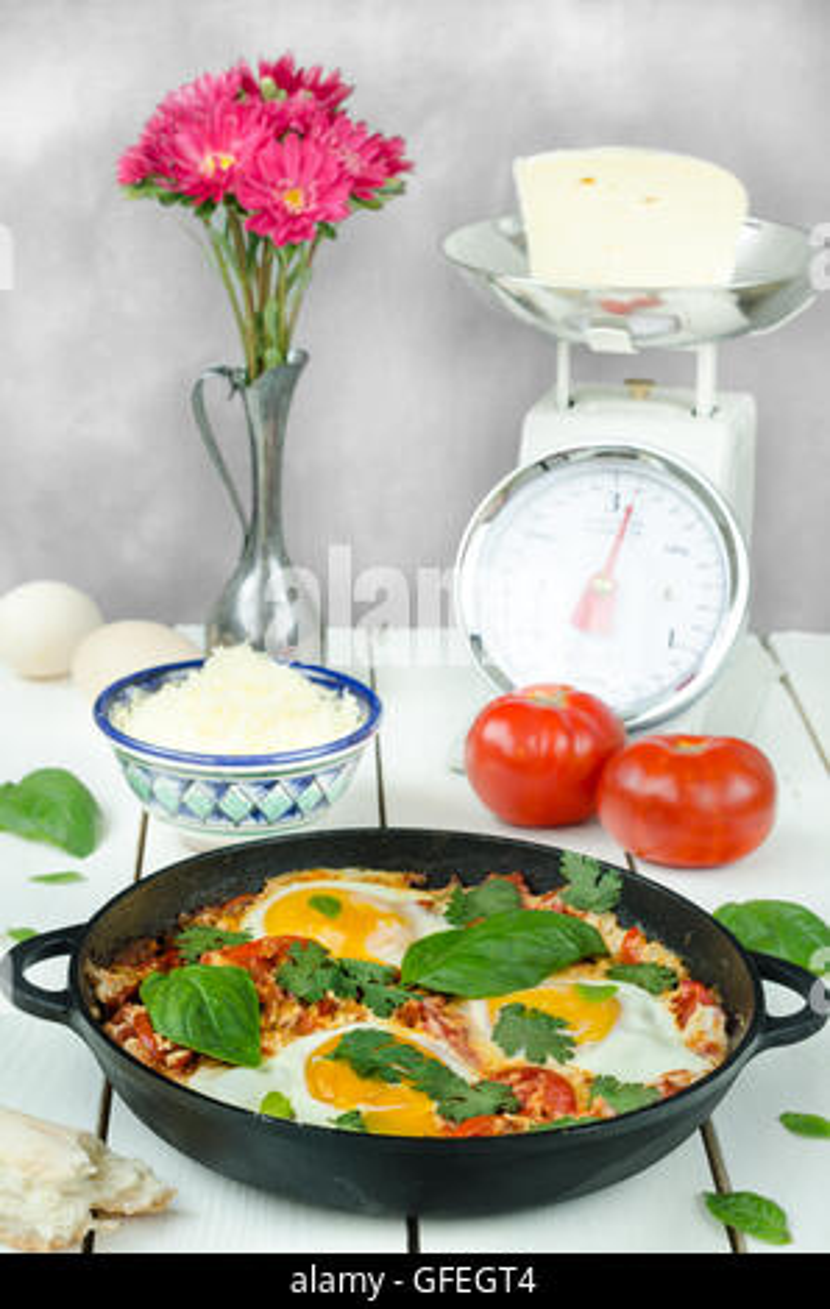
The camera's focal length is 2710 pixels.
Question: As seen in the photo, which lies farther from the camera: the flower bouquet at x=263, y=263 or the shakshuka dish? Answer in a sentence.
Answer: Of the flower bouquet at x=263, y=263 and the shakshuka dish, the more remote from the camera is the flower bouquet.

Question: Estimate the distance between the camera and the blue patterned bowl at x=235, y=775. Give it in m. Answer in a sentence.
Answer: From the lens, the blue patterned bowl at x=235, y=775 is about 1.24 metres away.

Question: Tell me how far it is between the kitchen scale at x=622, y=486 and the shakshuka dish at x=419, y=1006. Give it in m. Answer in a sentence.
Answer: Taking depth into account, the kitchen scale at x=622, y=486 and the shakshuka dish at x=419, y=1006 are 0.36 metres apart.

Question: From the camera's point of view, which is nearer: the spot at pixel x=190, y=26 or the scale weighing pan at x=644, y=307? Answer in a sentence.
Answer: Between the spot at pixel x=190, y=26 and the scale weighing pan at x=644, y=307, the one more in the foreground is the scale weighing pan at x=644, y=307.

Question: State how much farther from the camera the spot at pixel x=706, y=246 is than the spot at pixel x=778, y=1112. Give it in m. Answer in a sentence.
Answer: Relative to the camera, the spot at pixel x=706, y=246 is deeper than the spot at pixel x=778, y=1112 by 0.26 metres.

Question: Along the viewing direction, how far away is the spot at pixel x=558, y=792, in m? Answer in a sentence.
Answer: The estimated depth of the spot at pixel x=558, y=792 from the camera is 1.30 metres.

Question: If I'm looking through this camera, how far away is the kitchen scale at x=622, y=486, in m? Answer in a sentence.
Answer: The range from the camera to the kitchen scale at x=622, y=486 is 1.34 metres.

